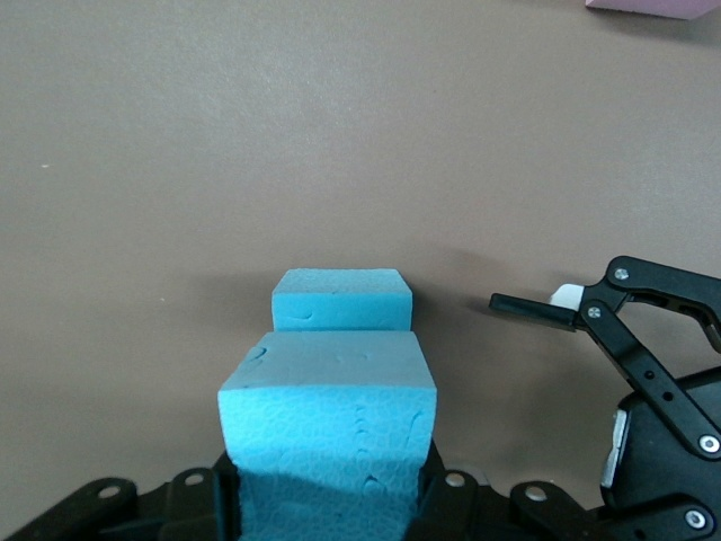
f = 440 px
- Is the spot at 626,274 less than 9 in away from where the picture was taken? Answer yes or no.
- Yes.
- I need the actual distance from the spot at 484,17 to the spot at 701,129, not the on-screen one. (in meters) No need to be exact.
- Around 0.13 m.
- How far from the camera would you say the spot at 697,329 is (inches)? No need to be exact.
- Around 10 in.
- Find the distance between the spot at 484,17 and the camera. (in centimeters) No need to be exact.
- Around 22 cm.
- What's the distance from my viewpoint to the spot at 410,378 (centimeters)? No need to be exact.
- Around 12 cm.
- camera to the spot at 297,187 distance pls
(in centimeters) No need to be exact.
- Around 23 cm.
